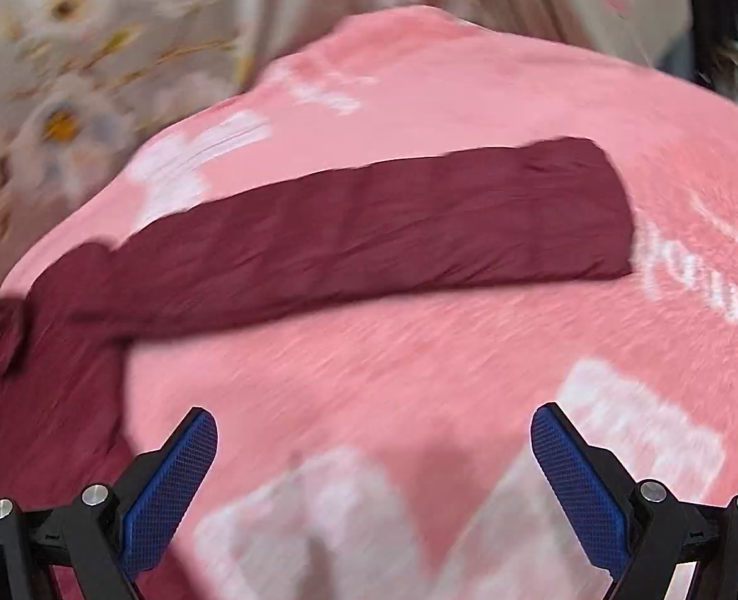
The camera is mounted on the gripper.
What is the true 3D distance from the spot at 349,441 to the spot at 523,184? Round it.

about 0.20 m

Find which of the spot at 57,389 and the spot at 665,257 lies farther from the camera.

the spot at 57,389

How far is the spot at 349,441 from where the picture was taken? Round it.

about 0.18 m

